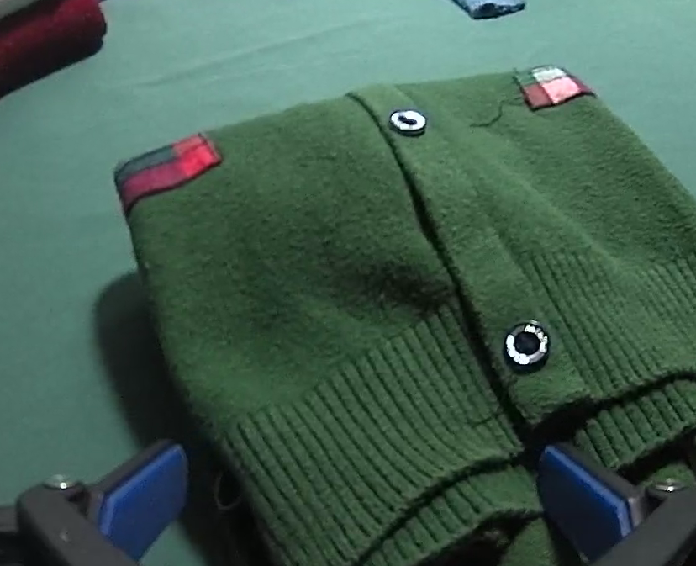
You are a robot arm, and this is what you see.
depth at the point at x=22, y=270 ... 254 millimetres.
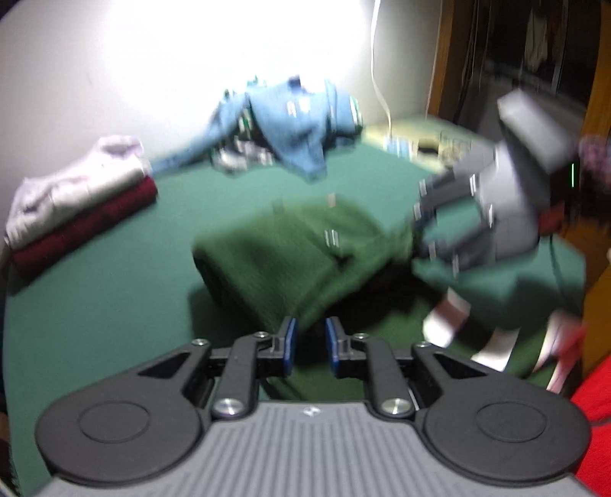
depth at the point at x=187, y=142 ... 582 millimetres.
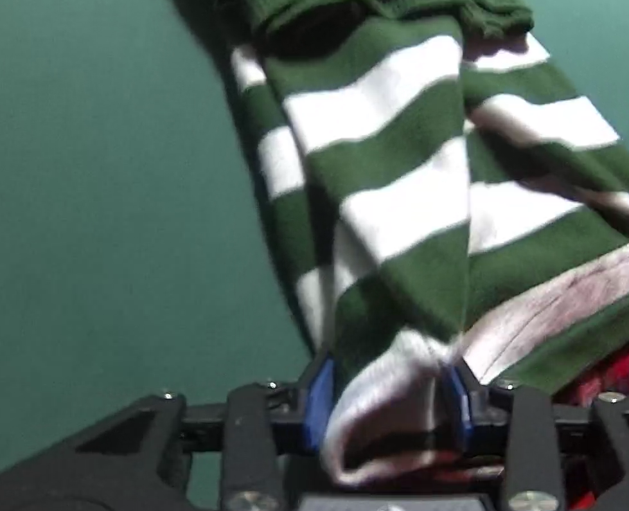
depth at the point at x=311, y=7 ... 203 millimetres.
